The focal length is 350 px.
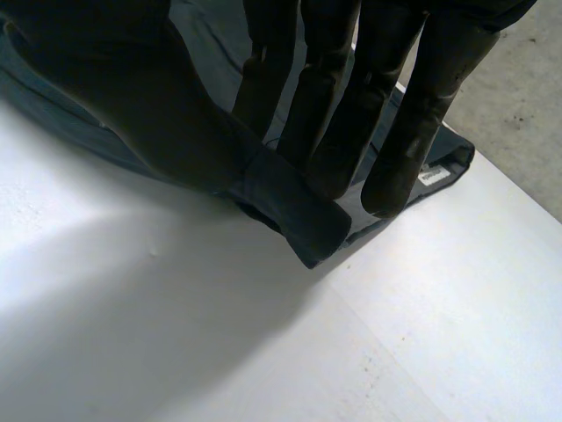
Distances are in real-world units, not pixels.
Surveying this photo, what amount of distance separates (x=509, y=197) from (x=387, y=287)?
40.1 centimetres

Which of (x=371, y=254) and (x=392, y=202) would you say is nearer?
(x=392, y=202)

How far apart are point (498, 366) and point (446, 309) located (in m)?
0.045

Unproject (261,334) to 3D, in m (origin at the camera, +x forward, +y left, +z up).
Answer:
(0.150, 0.007, -0.055)

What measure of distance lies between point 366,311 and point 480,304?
0.125 m

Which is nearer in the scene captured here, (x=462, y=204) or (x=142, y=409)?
(x=142, y=409)

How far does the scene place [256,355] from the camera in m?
0.143

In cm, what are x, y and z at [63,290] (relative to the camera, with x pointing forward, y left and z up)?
(12.4, 7.8, -3.0)

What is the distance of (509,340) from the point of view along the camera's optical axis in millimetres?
248

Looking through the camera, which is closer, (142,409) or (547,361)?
(142,409)

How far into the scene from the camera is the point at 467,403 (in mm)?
185

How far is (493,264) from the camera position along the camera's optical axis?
12.46 inches

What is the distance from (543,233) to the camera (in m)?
0.470

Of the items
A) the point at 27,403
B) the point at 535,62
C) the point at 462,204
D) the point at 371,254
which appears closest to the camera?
the point at 27,403

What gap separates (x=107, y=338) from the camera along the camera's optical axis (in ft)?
0.396

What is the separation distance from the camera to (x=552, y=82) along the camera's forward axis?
52.4 centimetres

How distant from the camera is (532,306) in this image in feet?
0.994

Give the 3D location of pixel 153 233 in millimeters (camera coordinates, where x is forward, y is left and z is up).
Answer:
(158, 57, -12)

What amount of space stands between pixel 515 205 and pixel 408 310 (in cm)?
38.4

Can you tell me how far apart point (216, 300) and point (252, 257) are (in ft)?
0.110

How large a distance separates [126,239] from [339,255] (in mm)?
124

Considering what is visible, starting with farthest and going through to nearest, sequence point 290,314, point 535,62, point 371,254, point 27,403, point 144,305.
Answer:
1. point 535,62
2. point 371,254
3. point 290,314
4. point 144,305
5. point 27,403

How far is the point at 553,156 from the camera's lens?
547 mm
